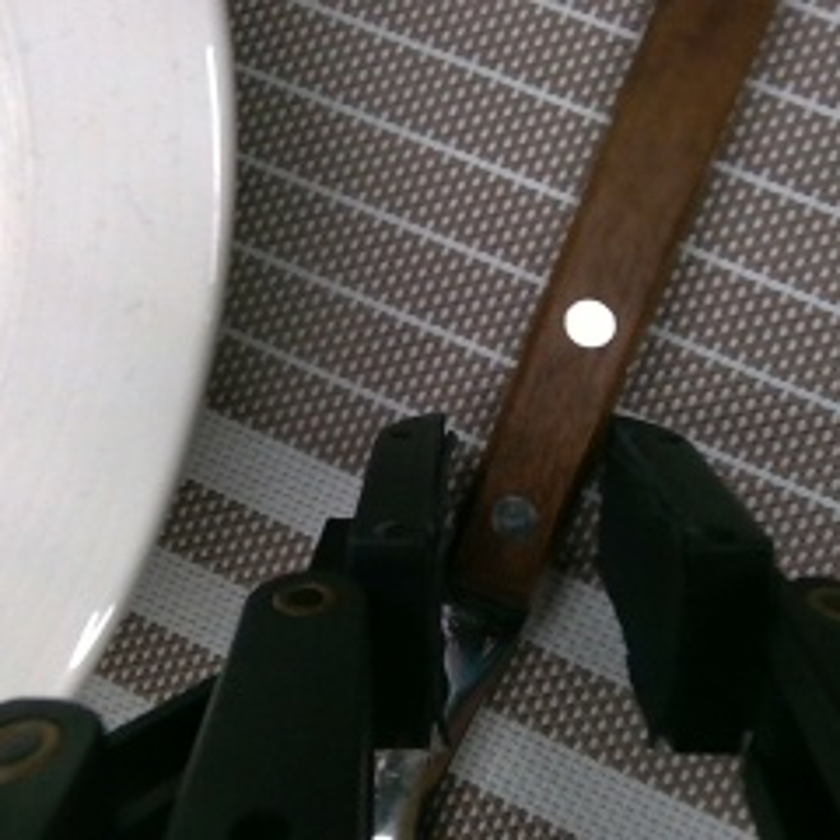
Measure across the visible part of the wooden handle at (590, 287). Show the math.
Actual size ≈ 1.2 cm
Opposite edges: (553, 273), (651, 311)
Size in the image = sqrt((651 - 553)^2 + (311 - 273)^2) = 105 px
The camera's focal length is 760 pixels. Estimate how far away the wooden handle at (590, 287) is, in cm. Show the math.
Depth = focal length * actual size / size in the image = 760 * 1.2 / 105 = 8.7 cm
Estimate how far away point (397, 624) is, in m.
0.070
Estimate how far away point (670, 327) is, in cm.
11.4
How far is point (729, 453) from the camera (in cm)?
11.2
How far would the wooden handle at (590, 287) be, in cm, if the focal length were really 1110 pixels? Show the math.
Depth = focal length * actual size / size in the image = 1110 * 1.2 / 105 = 12.7 cm
